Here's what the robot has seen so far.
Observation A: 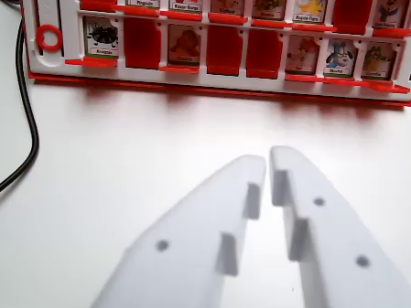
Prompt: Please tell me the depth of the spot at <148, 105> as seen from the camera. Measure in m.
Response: 0.257

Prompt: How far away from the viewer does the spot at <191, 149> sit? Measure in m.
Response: 0.241

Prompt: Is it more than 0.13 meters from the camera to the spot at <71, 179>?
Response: Yes.

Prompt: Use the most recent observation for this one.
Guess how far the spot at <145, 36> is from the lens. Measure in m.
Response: 0.242

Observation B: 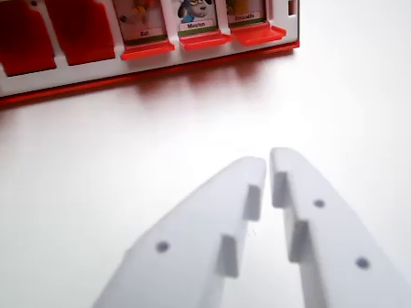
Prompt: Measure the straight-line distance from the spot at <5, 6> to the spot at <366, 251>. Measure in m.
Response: 0.190

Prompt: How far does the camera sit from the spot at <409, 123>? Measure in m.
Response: 0.194

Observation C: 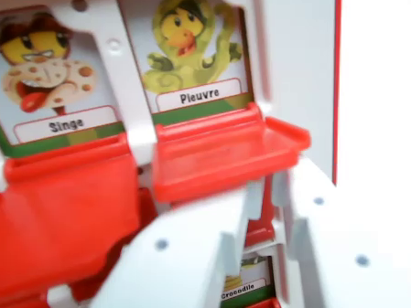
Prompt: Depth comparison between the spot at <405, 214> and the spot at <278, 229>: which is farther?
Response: spot at <405, 214>

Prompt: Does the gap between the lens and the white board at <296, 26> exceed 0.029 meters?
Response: Yes.

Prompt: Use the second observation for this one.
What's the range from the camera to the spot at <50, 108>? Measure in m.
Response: 0.194

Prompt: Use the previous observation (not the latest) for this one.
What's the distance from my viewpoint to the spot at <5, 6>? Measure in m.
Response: 0.163

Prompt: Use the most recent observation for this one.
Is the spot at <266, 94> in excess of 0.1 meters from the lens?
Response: No.

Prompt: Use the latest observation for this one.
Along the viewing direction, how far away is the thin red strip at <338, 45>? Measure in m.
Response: 0.071

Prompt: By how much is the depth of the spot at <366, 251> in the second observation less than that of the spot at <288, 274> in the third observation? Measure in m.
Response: 0.045

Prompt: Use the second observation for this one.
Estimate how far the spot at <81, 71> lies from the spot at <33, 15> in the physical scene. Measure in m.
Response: 0.035

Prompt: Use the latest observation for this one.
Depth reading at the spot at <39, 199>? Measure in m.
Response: 0.066

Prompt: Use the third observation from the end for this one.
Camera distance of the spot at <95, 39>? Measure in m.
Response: 0.248

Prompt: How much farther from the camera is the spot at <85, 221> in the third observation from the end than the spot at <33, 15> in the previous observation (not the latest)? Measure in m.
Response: 0.054

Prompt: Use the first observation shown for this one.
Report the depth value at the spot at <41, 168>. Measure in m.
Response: 0.236

